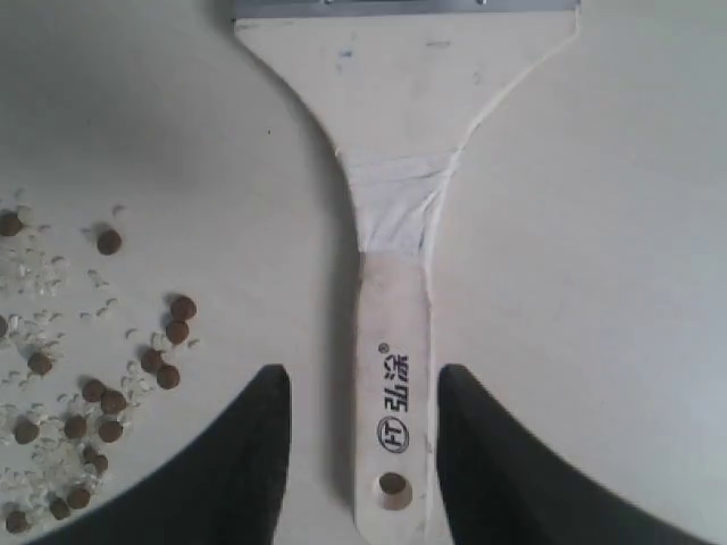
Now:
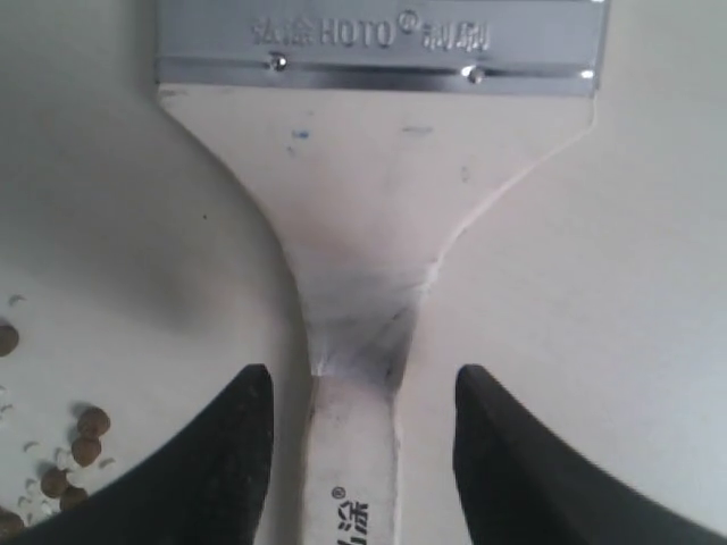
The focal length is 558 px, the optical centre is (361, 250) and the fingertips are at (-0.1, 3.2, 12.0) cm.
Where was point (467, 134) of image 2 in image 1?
[476, 46]
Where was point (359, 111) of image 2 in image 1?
[389, 32]
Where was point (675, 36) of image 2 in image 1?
out of view
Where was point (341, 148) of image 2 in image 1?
[376, 63]
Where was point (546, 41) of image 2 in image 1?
out of view
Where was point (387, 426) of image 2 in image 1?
[421, 290]
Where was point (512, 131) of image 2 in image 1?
[512, 42]
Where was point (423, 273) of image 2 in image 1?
[446, 161]
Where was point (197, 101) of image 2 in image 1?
[265, 32]
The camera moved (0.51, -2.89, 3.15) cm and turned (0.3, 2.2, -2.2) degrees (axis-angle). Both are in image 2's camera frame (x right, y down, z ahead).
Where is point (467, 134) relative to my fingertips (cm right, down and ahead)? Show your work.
Match in image 1: (476, 46)
Lens distortion: small
With the camera's turn undone = (476, 46) rotated by (-0.3, -2.2, 2.2) degrees = (461, 55)
Shift in y = 55 − 134 = -79 px
Pixels from centre = 55 − 250 = -195 px
Depth = (focal length × move down − pixels from centre × move ahead) / shift = (558 × (-2.89) − (-195) × 3.15) / (-79) = (-1612.62 − (-614.25)) / (-79) = -998.37 / (-79) = 12.6 cm
Right of the camera = (x − centre x) × depth / focal length = (467 − 361) × 12.6 / 558 = 2.4 cm
Down from the camera = (y − centre y) × depth / focal length = (134 − 250) × 12.6 / 558 = -2.6 cm
From the fingertips = (right, down, depth) − fingertips = (2.4, -2.6, 12.6) − (-0.1, 3.2, 12.0) = (2.5, -5.8, 0.6) cm
If I closed now, would that point be between the fingertips? no
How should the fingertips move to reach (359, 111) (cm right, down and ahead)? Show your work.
Match in image 1: (389, 32)
Lens distortion: small
With the camera's turn undone = (389, 32) rotated by (-0.3, -2.2, 2.2) degrees = (376, 36)
Shift in y = 36 − 111 = -75 px
Pixels from centre = 36 − 250 = -214 px
Depth = (focal length × move down − pixels from centre × move ahead) / shift = (558 × (-2.89) − (-214) × 3.15) / (-75) = (-1612.62 − (-674.1)) / (-75) = -938.52 / (-75) = 12.5 cm
Right of the camera = (x − centre x) × depth / focal length = (359 − 361) × 12.5 / 558 = 0.0 cm
Down from the camera = (y − centre y) × depth / focal length = (111 − 250) × 12.5 / 558 = -3.1 cm
From the fingertips = (right, down, depth) − fingertips = (0.0, -3.1, 12.5) − (-0.1, 3.2, 12.0) = (0.1, -6.3, 0.5) cm
If I closed now, would that point be between the fingertips? no
